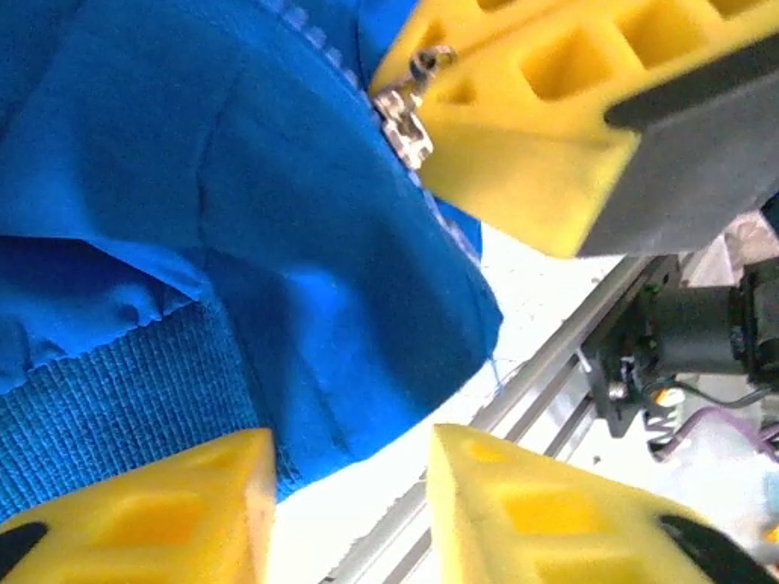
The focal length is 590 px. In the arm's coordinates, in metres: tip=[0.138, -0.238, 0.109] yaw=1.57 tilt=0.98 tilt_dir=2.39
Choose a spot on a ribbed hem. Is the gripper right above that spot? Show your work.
Ribbed hem: at (93, 416)
Spot straight below the gripper: (199, 432)
Offset right in the image ≈ -0.020 m
Offset up in the image ≈ 0.004 m
Image right, in the arm's axes = (cos(yaw), sin(yaw)) = (cos(1.57), sin(1.57)) = (0.001, 1.000)
Image up, in the arm's axes = (-sin(yaw), cos(yaw)) = (-1.000, 0.001)
Move = offset right × image right + offset up × image up = -0.020 × (0.001, 1.000) + 0.004 × (-1.000, 0.001) = (-0.004, -0.020) m
Goal = tip + move = (0.138, -0.238) + (-0.004, -0.020) = (0.134, -0.258) m
Distance to move = √((-0.004)² + (-0.020)²) = 0.02040 m
Lined up (within 0.02 m)? 0.02040 ≥ 0.02, so no
